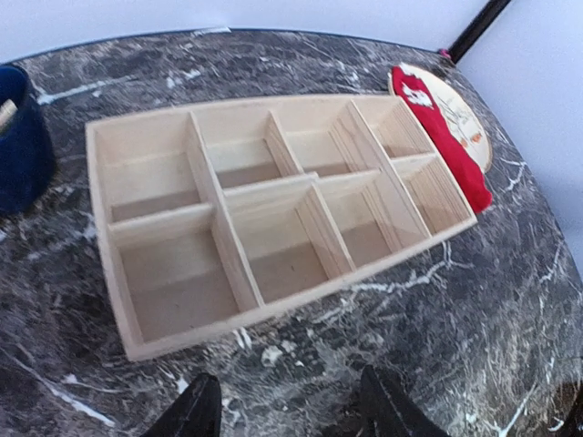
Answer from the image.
From the viewpoint, the round plate at 466,124 is farther than the wooden tray at 272,309 by approximately 26cm.
From the viewpoint of this photo, the surface at 519,175 is 46cm away.
Measured from the camera, the closer of the surface at 528,147 and the surface at 526,223 is the surface at 526,223.
The range from the camera to the surface at 474,157 is 39cm.
The segment joining the round plate at 466,124 and the wooden tray at 272,309 has a length of 45cm.
Of the surface at 39,400 and the surface at 359,363, the camera is closer to the surface at 39,400.
